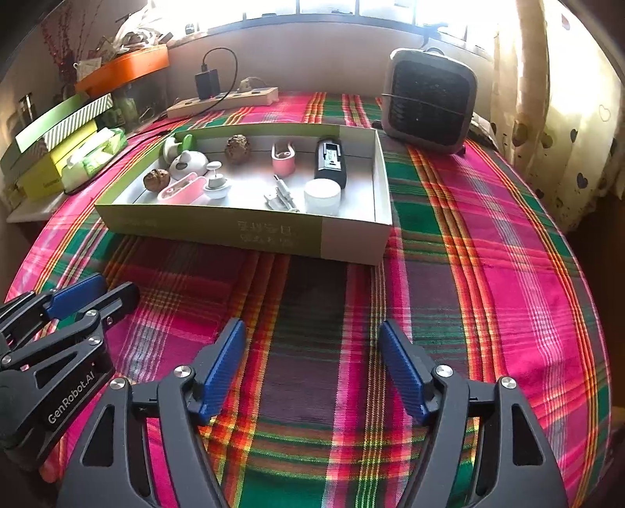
Measured in 3D, the distance from the point at x=460, y=338 to the point at x=237, y=176 is twenty-two centimetres.
In camera coordinates, the point at x=383, y=288 has a depth of fourteen centimetres.
The point at x=460, y=338 is at a depth of twelve centimetres.
The estimated depth of the point at x=315, y=126 from the camera is twenty-two centimetres.
Measured from the camera, the point at x=129, y=172 is eighteen centimetres away.
